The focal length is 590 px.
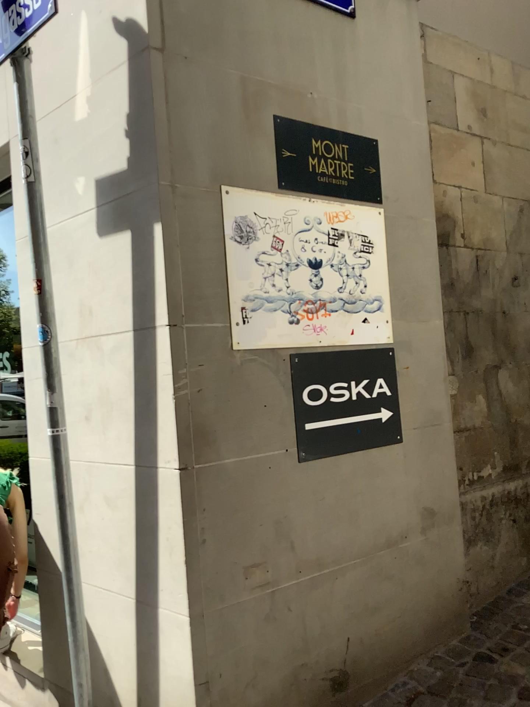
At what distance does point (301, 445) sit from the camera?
215 centimetres

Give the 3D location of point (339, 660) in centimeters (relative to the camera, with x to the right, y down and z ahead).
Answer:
(27, 115, 219)

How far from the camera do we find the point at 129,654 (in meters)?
2.06

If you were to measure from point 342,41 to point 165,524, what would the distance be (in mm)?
2020

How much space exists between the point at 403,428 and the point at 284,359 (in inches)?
27.0

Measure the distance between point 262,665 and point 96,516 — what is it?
0.79m

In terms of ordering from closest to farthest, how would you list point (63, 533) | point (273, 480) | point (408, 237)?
point (273, 480), point (63, 533), point (408, 237)

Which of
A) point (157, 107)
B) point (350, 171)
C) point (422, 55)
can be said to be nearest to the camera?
point (157, 107)

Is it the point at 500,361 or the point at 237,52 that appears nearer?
the point at 237,52

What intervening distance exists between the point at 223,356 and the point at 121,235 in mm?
553

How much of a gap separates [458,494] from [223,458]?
136 centimetres

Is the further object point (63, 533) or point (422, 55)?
point (422, 55)

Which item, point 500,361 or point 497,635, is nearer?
point 497,635

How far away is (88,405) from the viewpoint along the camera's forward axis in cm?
219

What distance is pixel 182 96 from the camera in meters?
1.96

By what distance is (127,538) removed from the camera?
2064 mm

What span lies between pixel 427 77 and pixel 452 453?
184 centimetres

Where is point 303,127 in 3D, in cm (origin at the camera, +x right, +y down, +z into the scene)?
(15, -87, 227)

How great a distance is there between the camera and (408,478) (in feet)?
8.13

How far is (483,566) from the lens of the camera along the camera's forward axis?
2846 mm

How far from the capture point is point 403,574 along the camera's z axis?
2.43 m

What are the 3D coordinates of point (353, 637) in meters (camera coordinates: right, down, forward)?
(0.33, 1.09, 2.24)

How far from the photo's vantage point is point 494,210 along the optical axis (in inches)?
124
